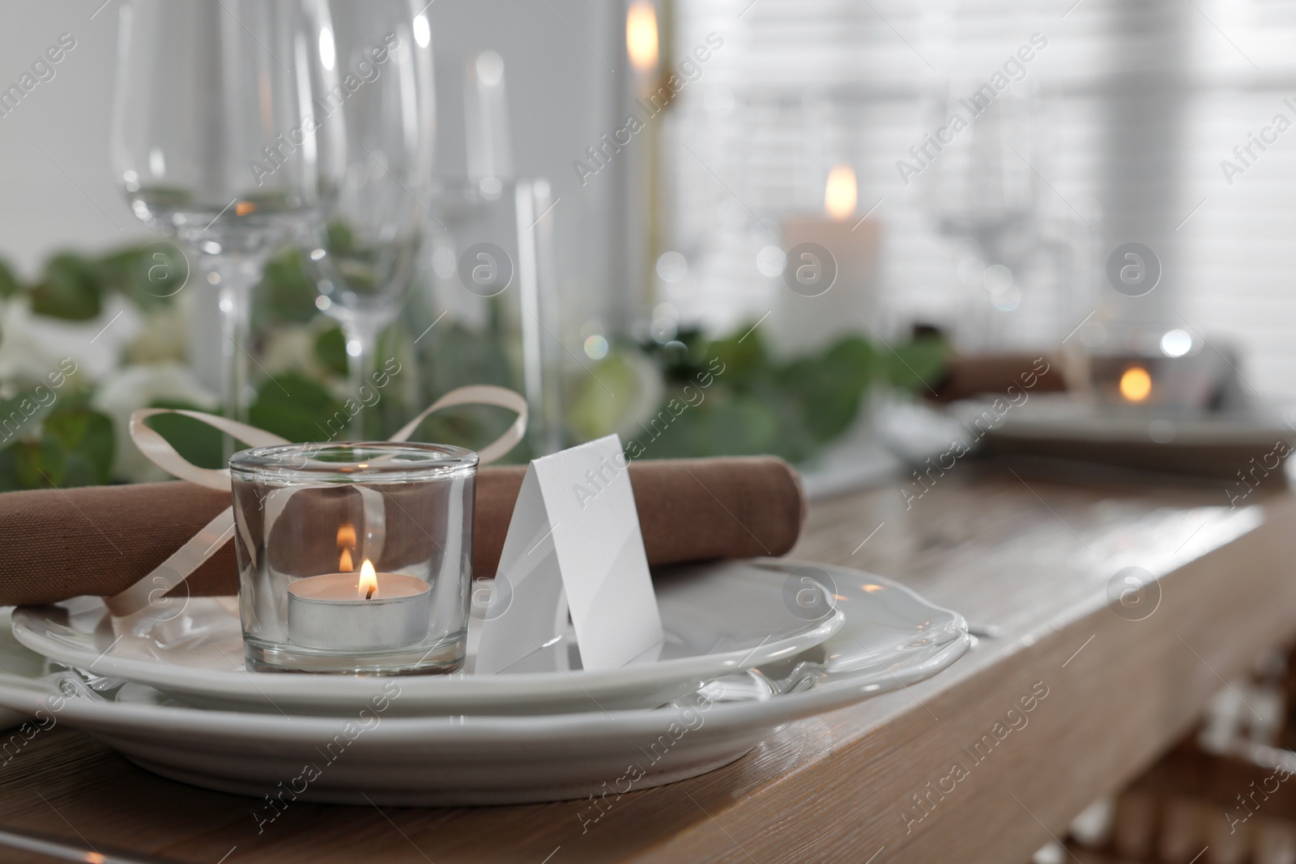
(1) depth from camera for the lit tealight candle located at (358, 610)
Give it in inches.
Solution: 18.3 in
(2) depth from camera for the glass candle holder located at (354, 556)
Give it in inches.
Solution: 18.5 in
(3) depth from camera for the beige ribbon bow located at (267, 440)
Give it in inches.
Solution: 21.4 in
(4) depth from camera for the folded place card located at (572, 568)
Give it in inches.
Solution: 19.4 in
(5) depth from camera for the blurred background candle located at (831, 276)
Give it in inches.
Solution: 47.0 in
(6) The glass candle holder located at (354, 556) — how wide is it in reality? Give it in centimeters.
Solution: 6.0 cm
